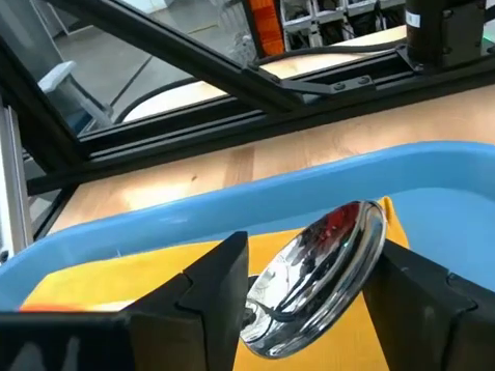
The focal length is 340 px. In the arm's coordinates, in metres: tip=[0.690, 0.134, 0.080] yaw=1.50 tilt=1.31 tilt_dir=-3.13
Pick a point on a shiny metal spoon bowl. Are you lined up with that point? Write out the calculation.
Shiny metal spoon bowl: at (314, 269)
Spot straight below the gripper: (335, 336)
Gap right in the image ≈ 0.003 m
Gap up in the image ≈ -0.019 m, after correcting for the viewing angle (in raw pixels, the point is above the landing spot)
Image right, in the arm's axes = (cos(yaw), sin(yaw)) = (cos(1.50), sin(1.50)) = (0.071, 0.997)
Image up, in the arm's axes = (-sin(yaw), cos(yaw)) = (-0.997, 0.071)
Move = gap right * image right + gap up * image up = 0.003 * (0.071, 0.997) + (-0.019) * (-0.997, 0.071) = (0.019, 0.002) m
Target = tip + move = (0.690, 0.134) + (0.019, 0.002) = (0.709, 0.136) m
Distance to move = sqrt(0.019^2 + 0.002^2) = 0.019 m
Lined up (within 0.02 m)? 0.019 < 0.02, so yes
